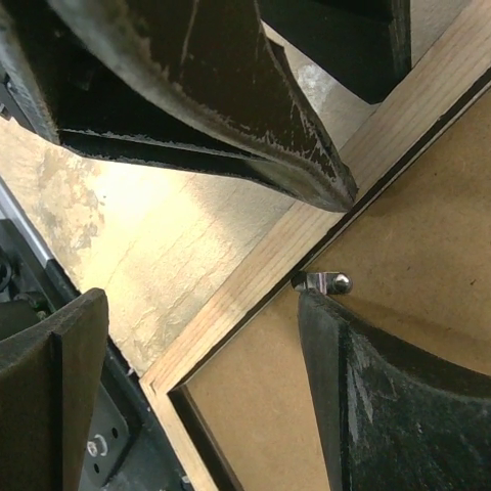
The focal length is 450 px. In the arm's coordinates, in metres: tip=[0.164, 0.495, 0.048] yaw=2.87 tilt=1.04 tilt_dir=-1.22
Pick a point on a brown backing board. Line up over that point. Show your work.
Brown backing board: at (485, 253)
Going straight down, the gripper lands at: (243, 289)
Error right in the picture ≈ 0.075 m
Error up in the picture ≈ 0.019 m
Picture right, in the arm's axes = (cos(yaw), sin(yaw)) = (cos(2.87), sin(2.87)) = (-0.963, 0.268)
Picture up, in the arm's axes = (-sin(yaw), cos(yaw)) = (-0.268, -0.963)
Move = error right * picture right + error up * picture up = 0.075 * (-0.963, 0.268) + 0.019 * (-0.268, -0.963) = (-0.077, 0.002) m
New position = tip + move = (0.164, 0.495) + (-0.077, 0.002) = (0.087, 0.497) m
Length of the move = sqrt((-0.077)^2 + 0.002^2) = 0.077 m
Lined up to begin with (within 0.02 m)? 0.077 >= 0.02, so no
